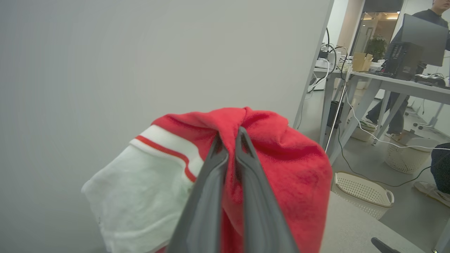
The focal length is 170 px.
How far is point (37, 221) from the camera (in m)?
0.419
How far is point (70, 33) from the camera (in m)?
0.315
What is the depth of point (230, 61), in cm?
50.6
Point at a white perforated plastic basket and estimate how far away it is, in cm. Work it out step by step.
Position in the image: (405, 159)
Endpoints: (405, 173), (409, 147)
Span in pixels = √((409 - 405)² + (173 - 147)²) = 26 px
Real span ≈ 25.5 cm
Depth = focal length × real span / span in pixels = 170 × 25.5 / 26 = 166.7 cm
